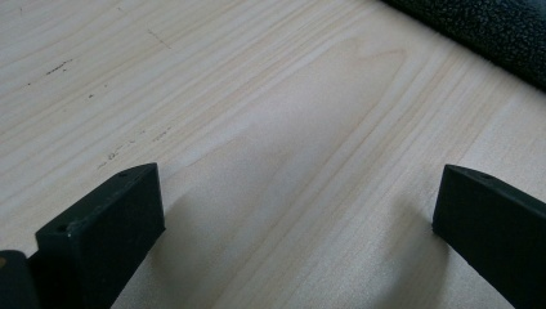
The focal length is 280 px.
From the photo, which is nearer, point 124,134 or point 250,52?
point 124,134

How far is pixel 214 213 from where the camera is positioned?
9.8 cm

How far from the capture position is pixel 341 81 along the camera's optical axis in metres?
0.12

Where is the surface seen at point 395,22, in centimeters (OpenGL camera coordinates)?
(6.5, 6.8, -14.4)

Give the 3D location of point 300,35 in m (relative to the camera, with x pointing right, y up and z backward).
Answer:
(0.015, 0.059, -0.139)

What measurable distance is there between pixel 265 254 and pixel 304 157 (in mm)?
38

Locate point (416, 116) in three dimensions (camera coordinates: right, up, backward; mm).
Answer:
(61, 16, -117)

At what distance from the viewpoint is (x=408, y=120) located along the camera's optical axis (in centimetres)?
11.6

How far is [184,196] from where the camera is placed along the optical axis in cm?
10.1

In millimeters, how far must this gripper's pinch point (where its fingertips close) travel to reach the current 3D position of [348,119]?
30

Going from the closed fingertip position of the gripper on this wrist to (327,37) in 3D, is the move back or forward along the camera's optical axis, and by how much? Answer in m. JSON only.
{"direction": "forward", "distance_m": 0.026}

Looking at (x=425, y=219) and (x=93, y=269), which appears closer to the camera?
(x=93, y=269)

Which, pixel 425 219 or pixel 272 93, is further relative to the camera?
pixel 272 93

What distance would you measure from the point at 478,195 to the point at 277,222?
0.06m

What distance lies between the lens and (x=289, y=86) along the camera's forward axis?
0.12 metres

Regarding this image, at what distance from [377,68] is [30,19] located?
17.9 centimetres

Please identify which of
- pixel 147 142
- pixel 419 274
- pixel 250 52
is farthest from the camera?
pixel 250 52

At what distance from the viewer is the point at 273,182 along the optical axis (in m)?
0.10

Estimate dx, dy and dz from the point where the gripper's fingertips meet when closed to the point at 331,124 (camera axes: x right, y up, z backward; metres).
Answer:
(0.014, 0.019, -0.003)

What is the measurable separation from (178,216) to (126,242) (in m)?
0.03

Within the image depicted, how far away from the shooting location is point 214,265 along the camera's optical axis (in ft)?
0.29

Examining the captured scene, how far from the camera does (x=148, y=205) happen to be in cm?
7.7

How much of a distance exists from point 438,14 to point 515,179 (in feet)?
0.28

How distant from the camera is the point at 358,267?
3.54 inches

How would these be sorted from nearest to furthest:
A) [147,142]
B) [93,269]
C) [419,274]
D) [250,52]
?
[93,269] → [419,274] → [147,142] → [250,52]

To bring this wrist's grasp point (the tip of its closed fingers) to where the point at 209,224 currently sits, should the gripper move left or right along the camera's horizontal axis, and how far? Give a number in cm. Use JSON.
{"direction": "left", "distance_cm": 3.2}

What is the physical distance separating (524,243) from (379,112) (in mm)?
70
